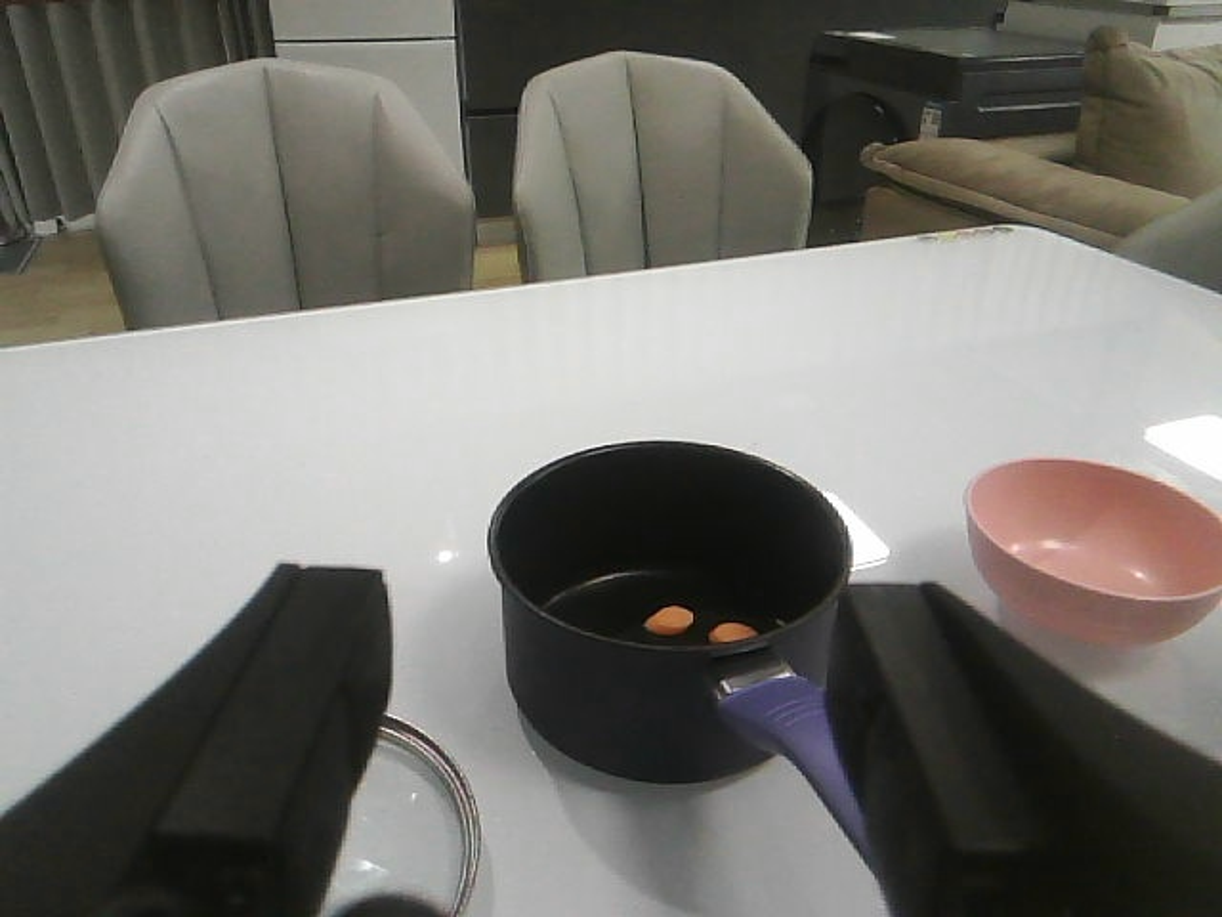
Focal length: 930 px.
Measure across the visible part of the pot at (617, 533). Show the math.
Physical size ≈ 17.3 cm
Opposite edges: (665, 442), (680, 782)
Size in the image = √((680 − 665)² + (782 − 442)²) = 340 px
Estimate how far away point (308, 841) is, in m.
0.083
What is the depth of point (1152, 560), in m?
0.529
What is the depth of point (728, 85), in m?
1.469
